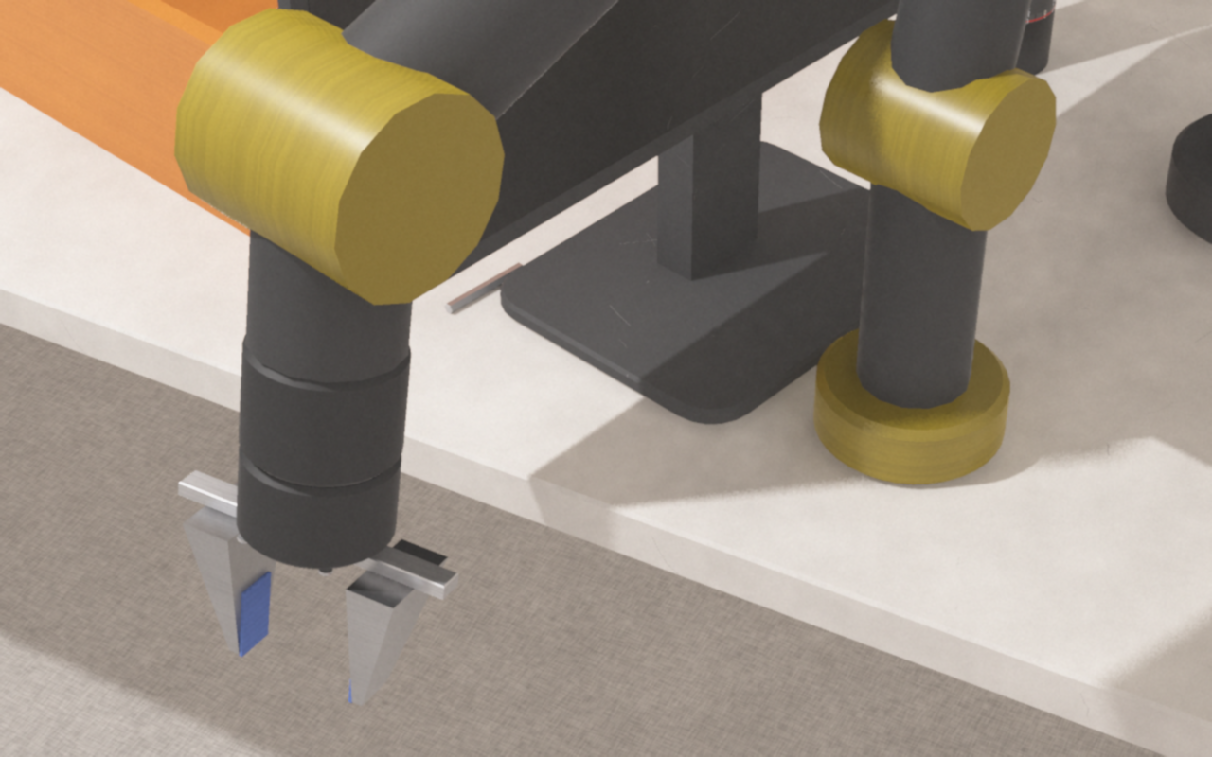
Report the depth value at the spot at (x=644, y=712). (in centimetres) I'd say 182.7 centimeters.
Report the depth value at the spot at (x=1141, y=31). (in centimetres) I'd say 142.3 centimeters.
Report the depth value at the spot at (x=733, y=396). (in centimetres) I'd say 112.2 centimeters.
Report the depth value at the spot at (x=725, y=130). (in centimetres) I'd say 116.1 centimeters.
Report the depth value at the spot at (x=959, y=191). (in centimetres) I'd say 96.4 centimeters.
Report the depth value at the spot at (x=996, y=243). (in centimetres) I'd say 124.1 centimeters.
